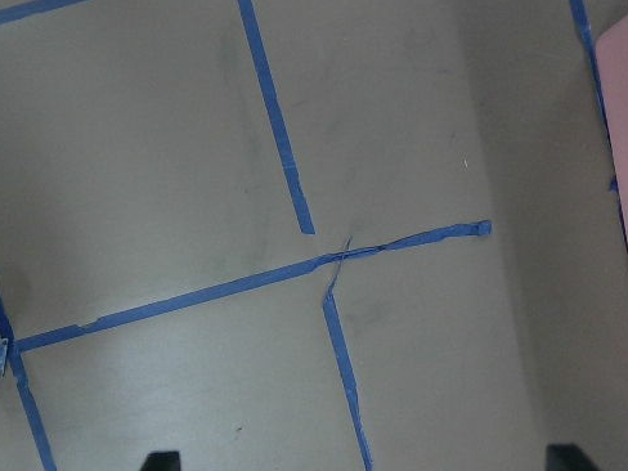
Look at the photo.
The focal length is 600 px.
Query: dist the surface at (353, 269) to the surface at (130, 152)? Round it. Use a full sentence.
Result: As the crow flies, the surface at (353, 269) to the surface at (130, 152) is 7 in.
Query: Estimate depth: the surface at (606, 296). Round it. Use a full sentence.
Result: As far as I can tell, the surface at (606, 296) is 18 in from the camera.
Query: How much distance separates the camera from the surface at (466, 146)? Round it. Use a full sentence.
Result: The camera sees the surface at (466, 146) at a depth of 18 in.
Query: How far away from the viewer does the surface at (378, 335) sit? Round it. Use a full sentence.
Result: The z-distance from the camera to the surface at (378, 335) is 18 in.
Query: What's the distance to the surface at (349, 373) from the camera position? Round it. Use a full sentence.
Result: The surface at (349, 373) is at a depth of 18 in.
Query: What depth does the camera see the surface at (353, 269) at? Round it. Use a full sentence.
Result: The picture puts the surface at (353, 269) at a depth of 18 in.
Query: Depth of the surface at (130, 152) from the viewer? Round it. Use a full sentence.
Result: From the viewpoint of this photo, the surface at (130, 152) is 17 in away.
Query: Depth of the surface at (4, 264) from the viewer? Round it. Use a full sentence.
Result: The distance from the camera to the surface at (4, 264) comes out to 18 in.
